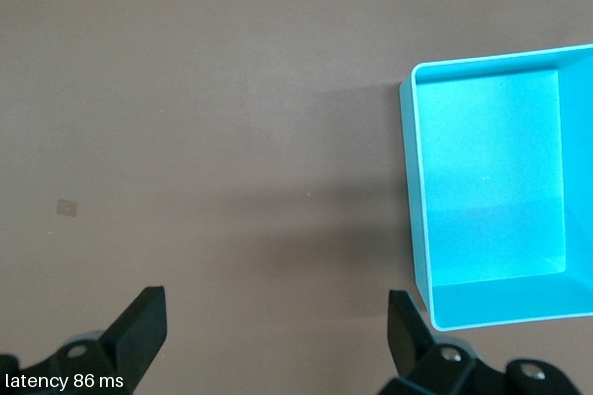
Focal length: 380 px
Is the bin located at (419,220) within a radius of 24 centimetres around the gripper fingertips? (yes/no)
no
